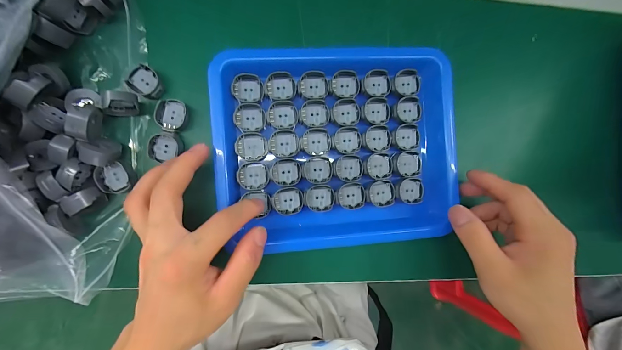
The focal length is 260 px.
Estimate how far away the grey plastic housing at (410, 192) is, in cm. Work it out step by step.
Opposite edges: (398, 190), (423, 190)
Real span ≈ 2.5 cm
Span in the image = 423 − 398 = 25 px
Distance from the camera = focal length × real span / span in the image = 260 × 2.5 / 25 = 26.0 cm
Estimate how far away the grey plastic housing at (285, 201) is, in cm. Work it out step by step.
Opposite edges: (271, 201), (303, 201)
Real span ≈ 2.9 cm
Span in the image = 303 − 271 = 32 px
Distance from the camera = focal length × real span / span in the image = 260 × 2.9 / 32 = 23.6 cm
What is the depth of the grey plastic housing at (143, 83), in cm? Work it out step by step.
Opposite edges: (131, 71), (161, 93)
Real span ≈ 3.3 cm
Span in the image = √((161 − 131)² + (93 − 71)²) = 37 px
Distance from the camera = focal length × real span / span in the image = 260 × 3.3 / 37 = 23.2 cm
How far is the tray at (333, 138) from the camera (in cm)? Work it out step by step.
Opposite edges: (212, 149), (456, 149)
Real span ≈ 22.6 cm
Span in the image = 456 − 212 = 244 px
Distance from the camera = focal length × real span / span in the image = 260 × 22.6 / 244 = 24.1 cm
